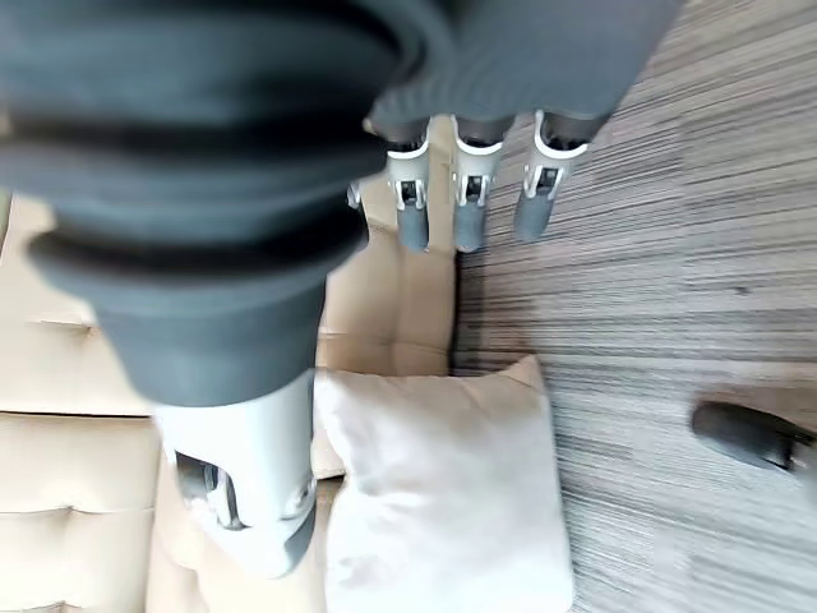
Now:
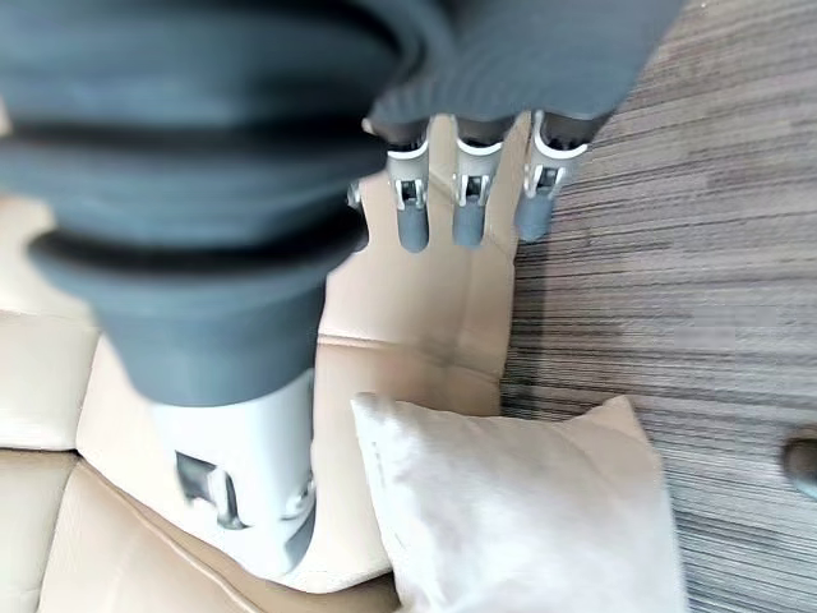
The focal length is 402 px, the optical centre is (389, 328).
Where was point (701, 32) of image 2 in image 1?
hidden
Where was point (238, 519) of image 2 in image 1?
on the gripper
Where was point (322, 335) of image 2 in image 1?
hidden
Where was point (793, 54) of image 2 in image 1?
[646, 80]
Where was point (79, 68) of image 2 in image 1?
on the gripper
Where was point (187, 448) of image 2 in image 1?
on the gripper
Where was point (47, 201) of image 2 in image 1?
on the gripper
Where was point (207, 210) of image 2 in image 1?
on the gripper
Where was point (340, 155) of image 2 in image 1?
on the gripper
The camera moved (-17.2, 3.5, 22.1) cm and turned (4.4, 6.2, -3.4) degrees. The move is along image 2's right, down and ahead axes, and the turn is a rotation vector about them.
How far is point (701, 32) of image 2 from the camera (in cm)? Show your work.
Same point in image 1: hidden, so can't triangulate
Depth ≈ 60.8 cm
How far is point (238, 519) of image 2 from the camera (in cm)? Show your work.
Same point in image 1: it moves with the camera, so can't triangulate
Depth ≈ 8.4 cm
